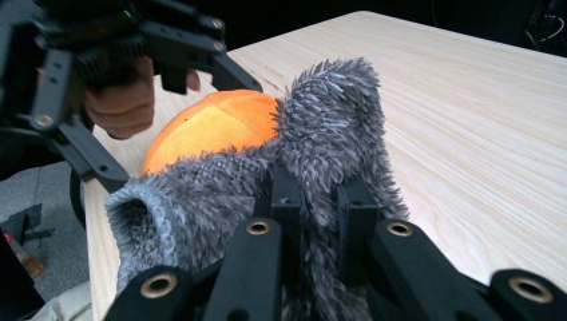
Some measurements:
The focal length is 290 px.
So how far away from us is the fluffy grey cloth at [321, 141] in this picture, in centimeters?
8.9 cm
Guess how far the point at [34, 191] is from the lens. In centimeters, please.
141.5 cm
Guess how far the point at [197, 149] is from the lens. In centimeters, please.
12.9 cm
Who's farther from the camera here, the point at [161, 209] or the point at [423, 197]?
The point at [423, 197]
